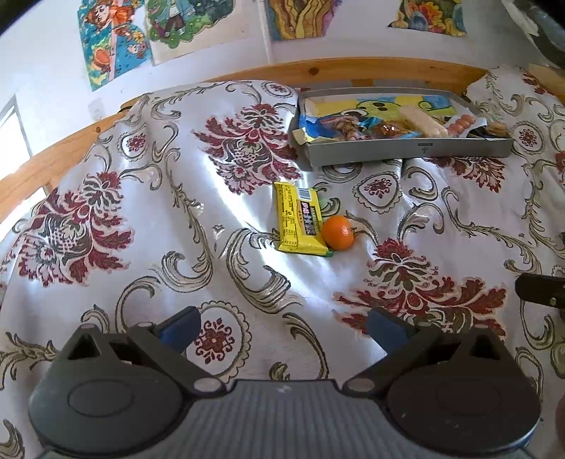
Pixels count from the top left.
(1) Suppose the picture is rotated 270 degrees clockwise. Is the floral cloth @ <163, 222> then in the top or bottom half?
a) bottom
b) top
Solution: a
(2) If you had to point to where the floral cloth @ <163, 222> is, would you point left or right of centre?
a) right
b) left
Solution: b
